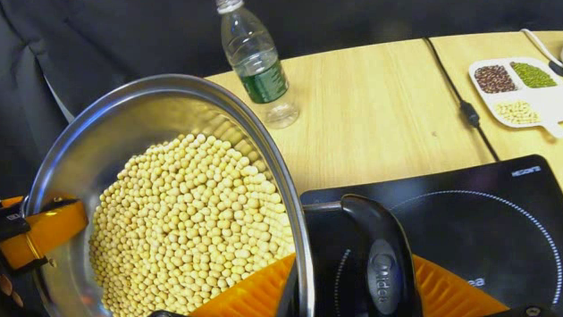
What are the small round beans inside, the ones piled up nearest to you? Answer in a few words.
a shiny metal bowl or pot

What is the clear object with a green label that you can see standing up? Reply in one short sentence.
It is a clear plastic bottle.

From the camera's point of view, how much farther is the light wooden table at x=385, y=106 than the flat black induction cooktop at x=510, y=231, in inches? Answer in a sentence.
In this image, the light wooden table at x=385, y=106 is behind the flat black induction cooktop at x=510, y=231 by roughly 7.5 inches.

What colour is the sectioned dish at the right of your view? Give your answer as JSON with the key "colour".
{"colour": "white"}

